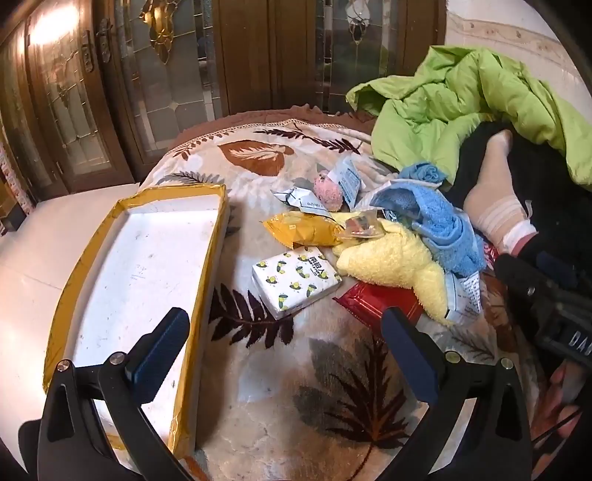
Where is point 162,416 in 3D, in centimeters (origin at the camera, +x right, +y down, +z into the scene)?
(-10.8, 15.3, 13.4)

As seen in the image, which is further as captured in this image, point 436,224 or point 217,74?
point 217,74

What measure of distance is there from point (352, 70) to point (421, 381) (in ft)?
3.525

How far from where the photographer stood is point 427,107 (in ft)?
1.220

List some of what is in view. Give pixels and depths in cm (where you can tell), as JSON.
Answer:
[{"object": "leaf-patterned blanket", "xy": [333, 370], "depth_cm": 17.2}, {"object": "green jacket", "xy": [463, 99]}, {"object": "blue towel", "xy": [440, 221], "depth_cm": 17.5}, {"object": "yellow towel", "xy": [392, 262], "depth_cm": 19.0}, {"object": "lemon-print tissue pack", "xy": [296, 281], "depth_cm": 20.7}, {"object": "yellow packet", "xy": [303, 229], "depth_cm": 21.8}]

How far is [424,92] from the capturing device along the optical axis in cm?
35.0

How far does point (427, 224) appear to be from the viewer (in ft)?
0.605

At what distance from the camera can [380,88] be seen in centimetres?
42.7

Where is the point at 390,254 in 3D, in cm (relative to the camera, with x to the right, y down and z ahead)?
(9.6, 1.0, 19.2)

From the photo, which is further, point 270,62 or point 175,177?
point 270,62

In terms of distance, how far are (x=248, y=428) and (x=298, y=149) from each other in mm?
437

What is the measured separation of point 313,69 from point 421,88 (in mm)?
592

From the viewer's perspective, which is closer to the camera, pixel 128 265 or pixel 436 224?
pixel 436 224

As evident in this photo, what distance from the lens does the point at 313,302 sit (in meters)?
0.212

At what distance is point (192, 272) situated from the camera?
0.235 m

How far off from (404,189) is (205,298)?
21.4 cm

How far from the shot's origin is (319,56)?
2.319 feet

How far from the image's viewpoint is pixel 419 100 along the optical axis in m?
0.366
